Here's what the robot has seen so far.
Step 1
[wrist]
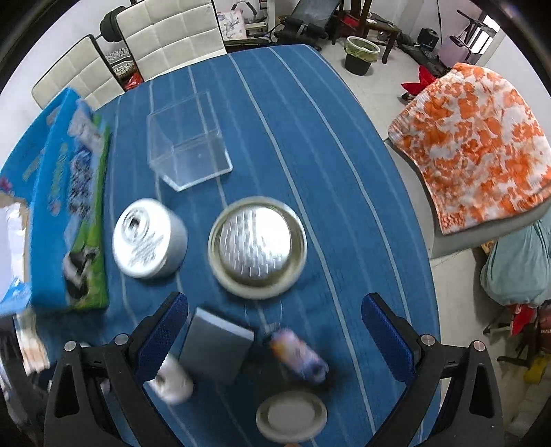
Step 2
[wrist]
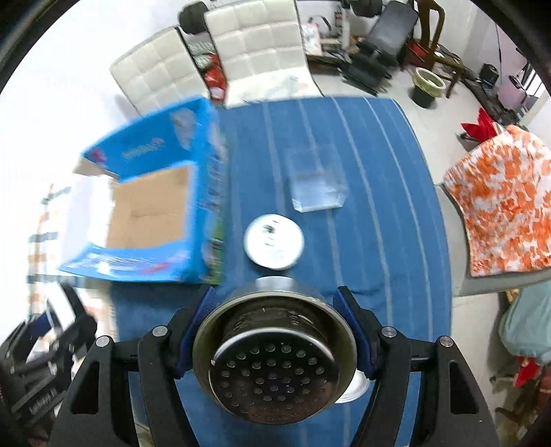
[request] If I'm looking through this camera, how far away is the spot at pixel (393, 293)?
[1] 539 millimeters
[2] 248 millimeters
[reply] 2
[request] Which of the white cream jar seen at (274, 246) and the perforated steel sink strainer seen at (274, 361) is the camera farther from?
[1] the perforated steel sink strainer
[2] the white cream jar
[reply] 2
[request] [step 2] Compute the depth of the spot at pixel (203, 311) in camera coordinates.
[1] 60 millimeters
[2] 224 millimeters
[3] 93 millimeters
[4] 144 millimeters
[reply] 3
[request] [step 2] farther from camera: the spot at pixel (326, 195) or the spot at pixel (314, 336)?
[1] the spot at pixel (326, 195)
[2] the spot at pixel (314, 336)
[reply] 1
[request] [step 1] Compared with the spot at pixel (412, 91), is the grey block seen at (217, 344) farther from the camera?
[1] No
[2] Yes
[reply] 1
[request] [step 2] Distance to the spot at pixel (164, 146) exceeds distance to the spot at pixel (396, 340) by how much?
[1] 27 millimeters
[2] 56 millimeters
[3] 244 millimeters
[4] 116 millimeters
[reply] 3
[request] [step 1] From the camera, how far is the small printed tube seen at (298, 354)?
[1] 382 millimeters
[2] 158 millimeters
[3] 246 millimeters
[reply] 2
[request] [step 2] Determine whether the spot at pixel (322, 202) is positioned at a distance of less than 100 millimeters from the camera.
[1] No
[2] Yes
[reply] 1
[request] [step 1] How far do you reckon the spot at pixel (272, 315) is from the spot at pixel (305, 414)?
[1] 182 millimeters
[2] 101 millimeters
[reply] 2
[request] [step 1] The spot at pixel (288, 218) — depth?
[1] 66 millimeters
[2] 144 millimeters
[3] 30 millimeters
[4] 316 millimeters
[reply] 2
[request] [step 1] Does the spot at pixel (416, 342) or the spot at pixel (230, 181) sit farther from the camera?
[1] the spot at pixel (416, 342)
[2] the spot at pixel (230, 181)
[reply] 2
